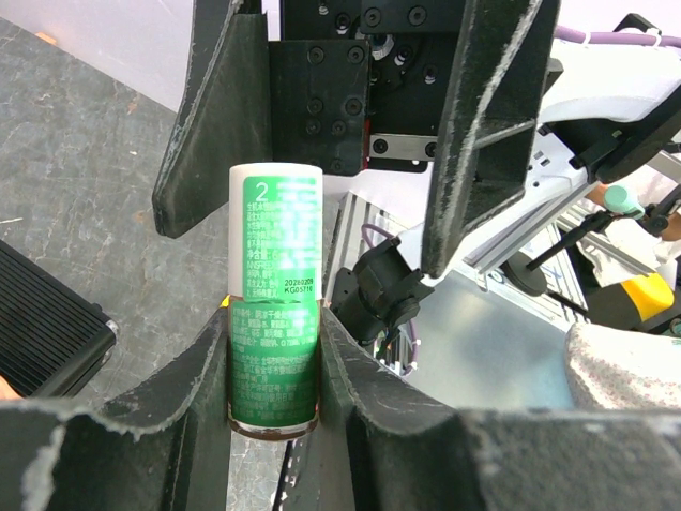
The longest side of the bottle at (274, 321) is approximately 61 mm.
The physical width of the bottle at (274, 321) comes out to 20 mm.
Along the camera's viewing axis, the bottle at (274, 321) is 100 mm out.
